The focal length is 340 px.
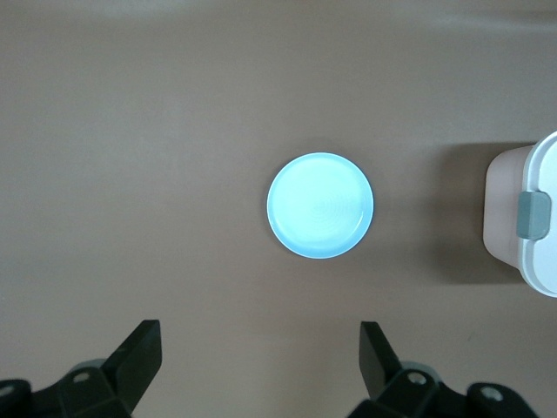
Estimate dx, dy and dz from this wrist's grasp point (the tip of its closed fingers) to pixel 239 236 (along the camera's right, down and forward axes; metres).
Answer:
(-0.065, -0.019, 0.451)

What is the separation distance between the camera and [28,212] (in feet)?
1.995

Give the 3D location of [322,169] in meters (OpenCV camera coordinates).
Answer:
(0.073, -0.077, 0.598)

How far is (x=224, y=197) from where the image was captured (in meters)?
0.607

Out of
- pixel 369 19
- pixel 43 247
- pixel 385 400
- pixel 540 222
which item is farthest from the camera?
pixel 43 247

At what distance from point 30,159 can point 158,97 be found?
258mm

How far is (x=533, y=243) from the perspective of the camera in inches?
18.11

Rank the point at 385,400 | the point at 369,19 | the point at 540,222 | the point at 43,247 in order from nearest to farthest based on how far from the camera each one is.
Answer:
the point at 385,400 → the point at 540,222 → the point at 369,19 → the point at 43,247

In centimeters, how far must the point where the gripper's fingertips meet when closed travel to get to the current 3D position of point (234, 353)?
52.5

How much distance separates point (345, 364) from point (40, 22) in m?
0.817

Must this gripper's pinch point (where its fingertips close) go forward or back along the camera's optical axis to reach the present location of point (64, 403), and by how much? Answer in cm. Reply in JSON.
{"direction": "back", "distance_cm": 7.1}

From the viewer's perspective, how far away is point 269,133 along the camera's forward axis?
0.595 meters

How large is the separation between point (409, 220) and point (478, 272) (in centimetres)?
16.5

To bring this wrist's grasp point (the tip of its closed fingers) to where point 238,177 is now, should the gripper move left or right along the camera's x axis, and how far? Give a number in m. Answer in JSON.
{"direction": "left", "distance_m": 0.065}

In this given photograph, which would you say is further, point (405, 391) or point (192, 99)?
point (192, 99)

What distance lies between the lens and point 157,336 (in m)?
0.147

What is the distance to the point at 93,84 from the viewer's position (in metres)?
0.583

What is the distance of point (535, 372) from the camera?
648 mm

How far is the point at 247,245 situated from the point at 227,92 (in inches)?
10.70

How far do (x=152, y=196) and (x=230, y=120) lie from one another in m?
0.194

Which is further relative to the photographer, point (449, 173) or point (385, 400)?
point (449, 173)

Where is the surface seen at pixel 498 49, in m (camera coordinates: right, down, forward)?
(0.377, -0.284, 0.581)

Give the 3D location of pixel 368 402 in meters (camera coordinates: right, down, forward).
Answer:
(0.023, 0.049, 0.087)

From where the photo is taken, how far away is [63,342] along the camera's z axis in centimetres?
63.6

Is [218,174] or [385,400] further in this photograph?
[218,174]

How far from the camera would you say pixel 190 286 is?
2.051ft

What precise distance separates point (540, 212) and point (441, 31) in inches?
13.54
